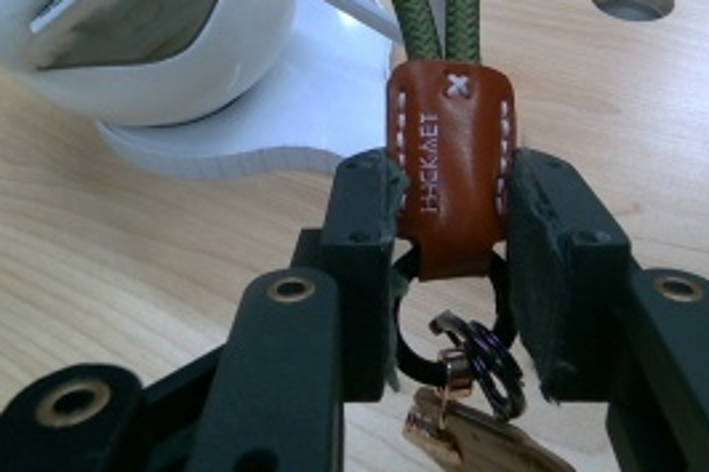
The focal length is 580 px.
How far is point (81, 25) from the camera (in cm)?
19.3
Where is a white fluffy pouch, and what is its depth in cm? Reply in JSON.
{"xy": [131, 9], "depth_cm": 20.2}
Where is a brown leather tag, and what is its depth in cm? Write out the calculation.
Location: (449, 113)
Edges: (451, 62), (451, 276)
Apparent size = 276 - 62 = 214 px
Actual size ≈ 3.5 cm
Depth = focal length · actual size / apparent size = 580 · 3.5 / 214 = 9.5 cm
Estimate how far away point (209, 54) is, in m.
0.231
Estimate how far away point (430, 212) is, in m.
0.095
